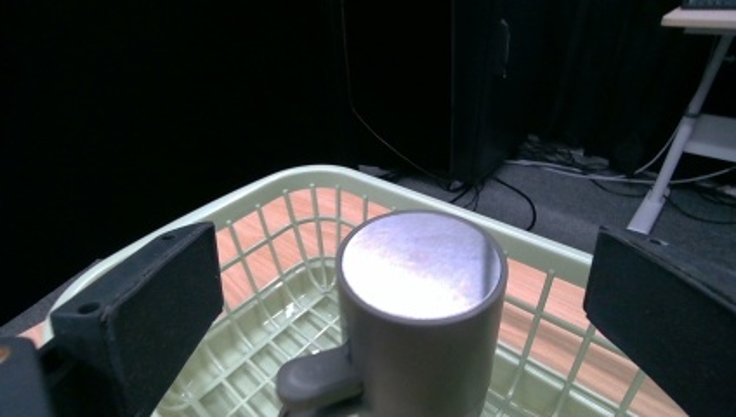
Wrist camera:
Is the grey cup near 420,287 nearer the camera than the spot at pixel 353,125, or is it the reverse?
The grey cup near 420,287
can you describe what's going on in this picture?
a grey mug, turned upside down with its shiny base facing up, sits between two dark gripper fingers over a pale green plastic basket. the basket rests on a wood-look surface. behind it there's a dark area with cables on a grey floor and part of a desk on the right.
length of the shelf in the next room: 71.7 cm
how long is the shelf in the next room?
the shelf in the next room is 71.7 cm long.
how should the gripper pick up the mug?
close the fingers gently on opposite sides of the mug's body, keeping clear of the handle.
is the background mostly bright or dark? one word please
dark
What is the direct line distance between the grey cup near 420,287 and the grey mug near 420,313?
Roughly 0.01 meters
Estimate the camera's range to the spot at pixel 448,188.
Roughly 1.64 meters
